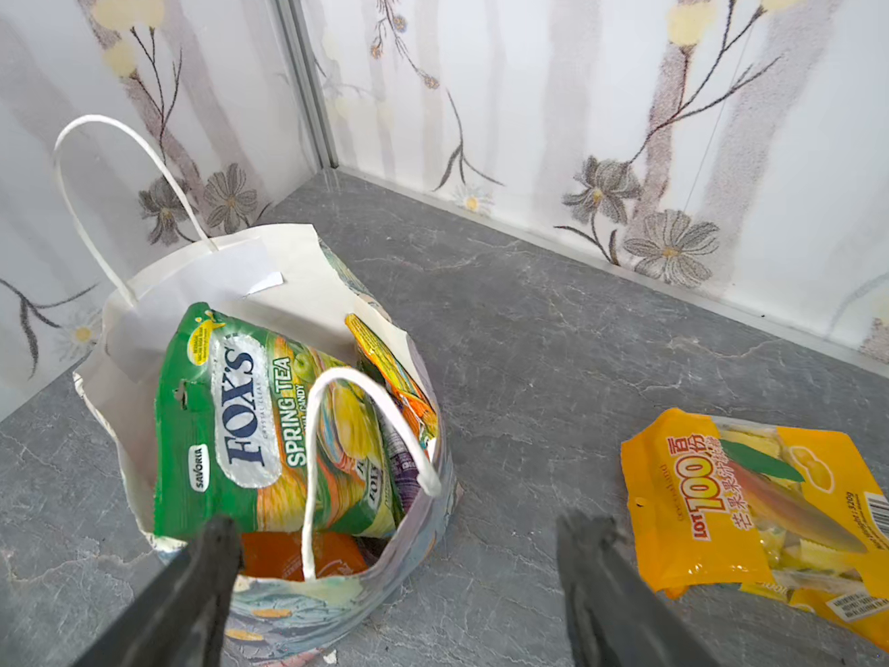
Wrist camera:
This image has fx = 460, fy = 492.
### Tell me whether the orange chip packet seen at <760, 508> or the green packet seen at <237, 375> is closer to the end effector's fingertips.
green packet

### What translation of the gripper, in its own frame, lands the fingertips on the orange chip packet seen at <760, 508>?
26.2 cm right, 19.3 cm down, 15.6 cm forward

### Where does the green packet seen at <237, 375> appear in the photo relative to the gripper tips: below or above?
above

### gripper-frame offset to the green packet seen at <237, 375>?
9.0 cm left, 8.3 cm down, 15.9 cm forward

